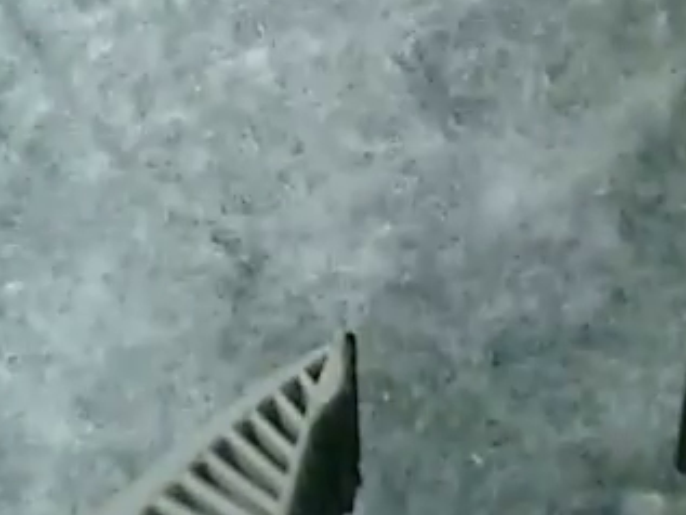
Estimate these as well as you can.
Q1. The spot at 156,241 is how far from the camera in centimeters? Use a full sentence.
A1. In this image, the depth of the spot at 156,241 is roughly 14.5 centimetres.

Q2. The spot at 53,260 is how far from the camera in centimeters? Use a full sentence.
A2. In this image, the depth of the spot at 53,260 is roughly 14.6 centimetres.

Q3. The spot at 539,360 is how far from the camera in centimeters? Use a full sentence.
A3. In this image, the depth of the spot at 539,360 is roughly 13.6 centimetres.

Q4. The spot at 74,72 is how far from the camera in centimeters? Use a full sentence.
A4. In this image, the depth of the spot at 74,72 is roughly 15.1 centimetres.

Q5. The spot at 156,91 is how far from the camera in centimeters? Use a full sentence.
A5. In this image, the depth of the spot at 156,91 is roughly 14.9 centimetres.

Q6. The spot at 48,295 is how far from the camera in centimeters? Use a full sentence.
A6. In this image, the depth of the spot at 48,295 is roughly 14.5 centimetres.

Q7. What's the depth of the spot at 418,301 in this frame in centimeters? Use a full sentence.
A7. The depth of the spot at 418,301 is 14.0 centimetres.

